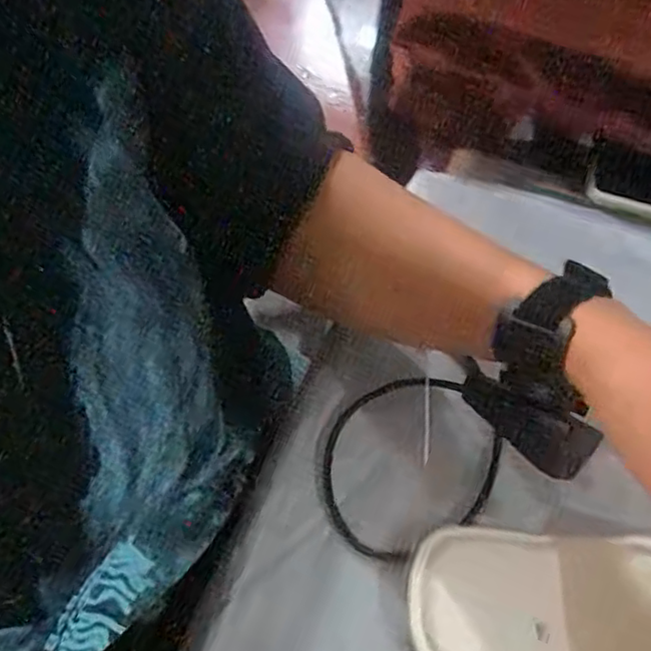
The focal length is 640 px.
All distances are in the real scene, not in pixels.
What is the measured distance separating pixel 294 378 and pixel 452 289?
0.108 meters

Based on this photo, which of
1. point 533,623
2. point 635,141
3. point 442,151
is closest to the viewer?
point 533,623

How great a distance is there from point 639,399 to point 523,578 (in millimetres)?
133

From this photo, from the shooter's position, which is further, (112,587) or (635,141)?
(635,141)

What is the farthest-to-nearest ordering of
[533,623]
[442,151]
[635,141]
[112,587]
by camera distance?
[442,151] > [635,141] > [533,623] > [112,587]

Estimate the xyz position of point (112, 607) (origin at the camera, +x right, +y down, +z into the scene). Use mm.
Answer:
(-99, 131, 300)

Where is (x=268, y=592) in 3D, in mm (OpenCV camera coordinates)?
(-32, 153, 369)

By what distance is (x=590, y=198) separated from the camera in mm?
475

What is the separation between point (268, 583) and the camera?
370 millimetres

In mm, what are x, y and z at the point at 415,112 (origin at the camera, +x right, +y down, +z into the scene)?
(72, -170, 516)

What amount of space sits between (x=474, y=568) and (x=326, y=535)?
0.085m

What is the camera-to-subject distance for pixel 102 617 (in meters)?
0.294

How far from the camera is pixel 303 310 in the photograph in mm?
362

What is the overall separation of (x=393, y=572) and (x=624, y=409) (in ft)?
0.524

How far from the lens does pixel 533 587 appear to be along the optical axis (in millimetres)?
348

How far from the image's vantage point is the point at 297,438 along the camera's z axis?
1.252 ft

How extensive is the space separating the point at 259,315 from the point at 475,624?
0.661ft

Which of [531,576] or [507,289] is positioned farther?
[531,576]

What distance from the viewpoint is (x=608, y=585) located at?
1.129ft

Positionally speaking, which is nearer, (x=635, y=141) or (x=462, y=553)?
(x=462, y=553)

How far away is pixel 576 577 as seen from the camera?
352mm

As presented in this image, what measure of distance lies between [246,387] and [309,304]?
0.206 ft

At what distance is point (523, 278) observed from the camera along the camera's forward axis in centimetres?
31.6
